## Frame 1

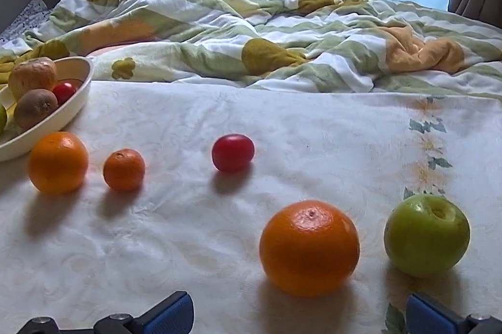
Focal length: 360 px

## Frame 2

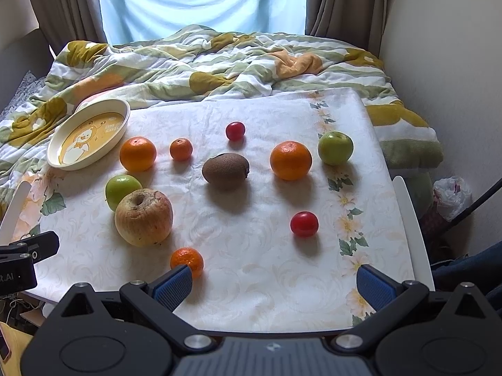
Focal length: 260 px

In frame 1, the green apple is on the right.
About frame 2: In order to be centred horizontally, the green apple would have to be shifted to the left.
